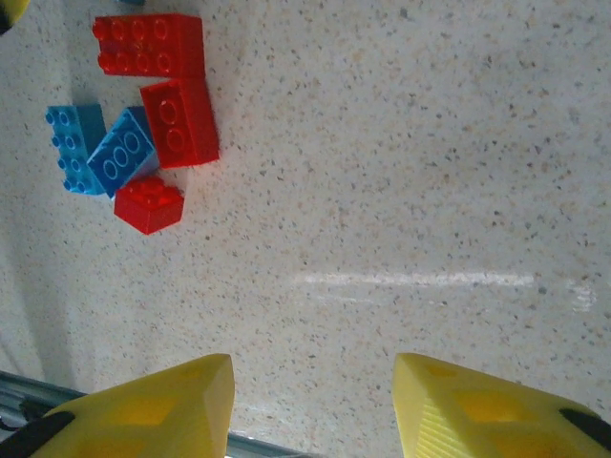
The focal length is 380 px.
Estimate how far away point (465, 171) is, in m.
0.175
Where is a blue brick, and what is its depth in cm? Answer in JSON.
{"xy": [124, 157], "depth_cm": 24.6}
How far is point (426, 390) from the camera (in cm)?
6.9
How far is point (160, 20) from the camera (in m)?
0.192
